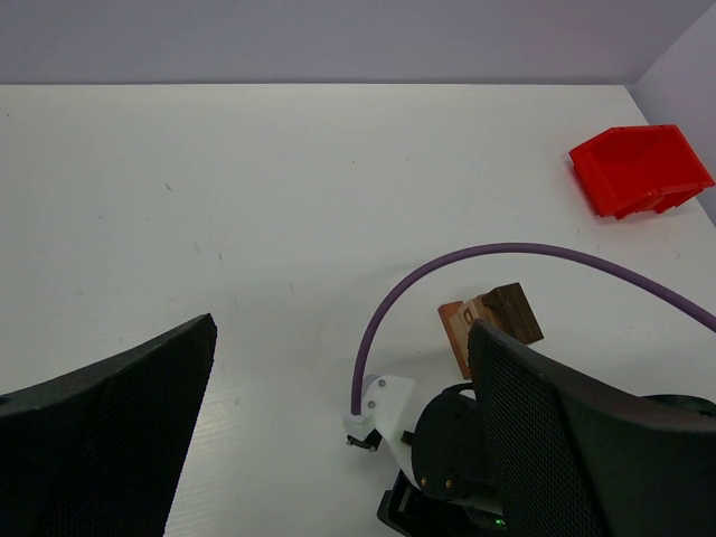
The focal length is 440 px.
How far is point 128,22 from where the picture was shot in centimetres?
49.7

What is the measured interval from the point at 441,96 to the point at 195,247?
0.46 meters

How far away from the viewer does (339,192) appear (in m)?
0.57

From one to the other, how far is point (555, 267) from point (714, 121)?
44.9 cm

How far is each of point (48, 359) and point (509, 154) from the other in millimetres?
652

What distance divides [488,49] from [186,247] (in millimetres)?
544

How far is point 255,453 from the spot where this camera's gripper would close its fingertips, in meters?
0.33

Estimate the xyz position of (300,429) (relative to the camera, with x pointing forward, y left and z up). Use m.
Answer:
(0.439, 0.056, -0.159)

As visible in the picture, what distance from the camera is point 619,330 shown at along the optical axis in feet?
1.94

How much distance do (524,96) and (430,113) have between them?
0.20 meters

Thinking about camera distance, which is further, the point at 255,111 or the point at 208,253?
the point at 255,111

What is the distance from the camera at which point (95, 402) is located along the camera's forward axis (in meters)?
0.08

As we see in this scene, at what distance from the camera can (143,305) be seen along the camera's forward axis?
0.45 meters

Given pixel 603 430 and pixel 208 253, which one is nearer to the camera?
pixel 603 430

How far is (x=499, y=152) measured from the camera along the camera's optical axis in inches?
26.67

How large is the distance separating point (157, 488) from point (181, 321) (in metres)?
0.37

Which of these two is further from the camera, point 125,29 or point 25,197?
point 125,29

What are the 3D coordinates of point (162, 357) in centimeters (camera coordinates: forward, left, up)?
(11.1, 4.9, -2.2)

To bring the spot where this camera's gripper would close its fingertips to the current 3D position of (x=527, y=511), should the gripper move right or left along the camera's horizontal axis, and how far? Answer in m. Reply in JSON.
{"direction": "right", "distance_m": 0.043}

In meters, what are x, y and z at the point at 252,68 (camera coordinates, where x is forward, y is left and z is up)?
(0.597, 0.143, 0.278)

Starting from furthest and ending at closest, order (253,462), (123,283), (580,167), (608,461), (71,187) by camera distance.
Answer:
(580,167)
(71,187)
(123,283)
(253,462)
(608,461)

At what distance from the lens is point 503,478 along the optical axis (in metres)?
0.11

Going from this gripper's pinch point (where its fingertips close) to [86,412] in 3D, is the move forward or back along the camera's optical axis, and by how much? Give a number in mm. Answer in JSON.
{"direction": "back", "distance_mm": 69}

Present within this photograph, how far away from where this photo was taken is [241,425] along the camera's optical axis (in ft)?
1.40

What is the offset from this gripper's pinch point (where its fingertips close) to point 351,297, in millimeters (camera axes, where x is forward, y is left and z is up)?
(365, -1, -12)

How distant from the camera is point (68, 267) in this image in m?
0.45

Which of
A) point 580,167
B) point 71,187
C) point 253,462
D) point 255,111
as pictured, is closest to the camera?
point 253,462
